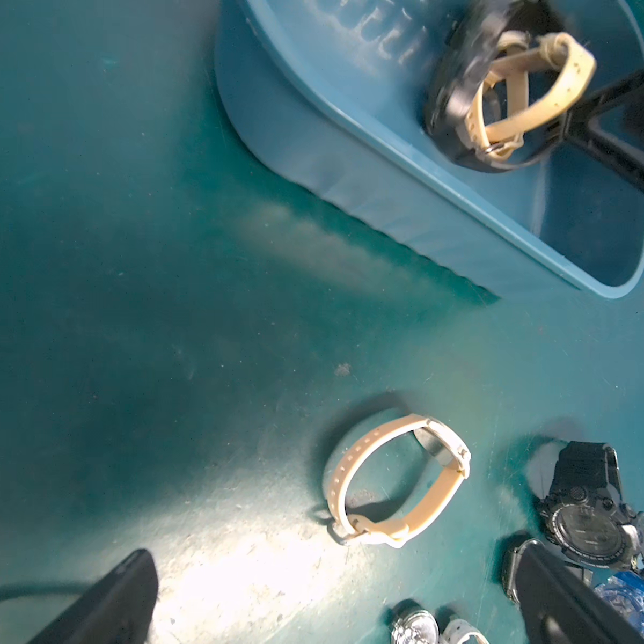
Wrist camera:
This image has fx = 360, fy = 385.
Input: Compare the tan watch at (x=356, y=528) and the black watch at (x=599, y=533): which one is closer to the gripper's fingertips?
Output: the tan watch
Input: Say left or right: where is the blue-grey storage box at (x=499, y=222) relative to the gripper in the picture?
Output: right
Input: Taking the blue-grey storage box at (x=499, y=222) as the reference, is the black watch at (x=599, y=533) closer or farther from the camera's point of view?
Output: farther
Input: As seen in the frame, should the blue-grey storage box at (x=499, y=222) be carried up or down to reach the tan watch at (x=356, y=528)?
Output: down
